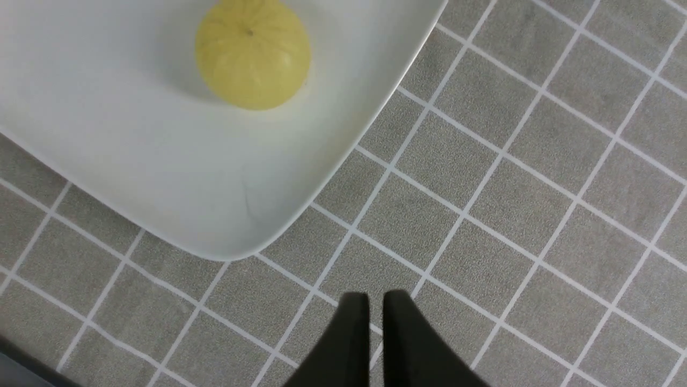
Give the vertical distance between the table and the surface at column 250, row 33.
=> Approximately 5.4 centimetres.
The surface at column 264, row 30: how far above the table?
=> Approximately 5.2 centimetres.
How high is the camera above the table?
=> Approximately 27.4 centimetres.
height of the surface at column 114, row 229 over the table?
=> Approximately 0.0 centimetres.
